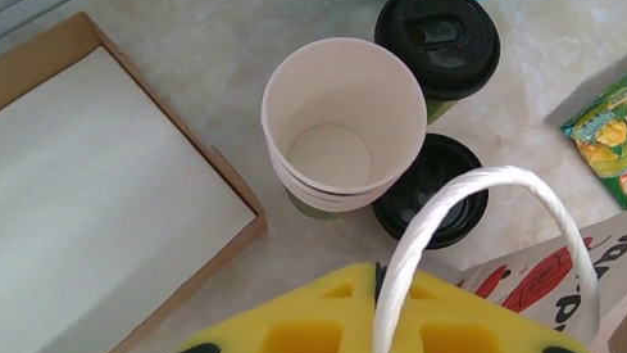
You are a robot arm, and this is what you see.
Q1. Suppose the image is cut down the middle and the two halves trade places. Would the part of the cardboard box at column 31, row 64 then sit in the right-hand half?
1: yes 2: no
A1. 1

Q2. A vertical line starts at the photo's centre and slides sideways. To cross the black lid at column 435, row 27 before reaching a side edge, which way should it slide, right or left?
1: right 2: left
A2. 1

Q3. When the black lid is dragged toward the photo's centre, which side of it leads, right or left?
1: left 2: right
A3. 1

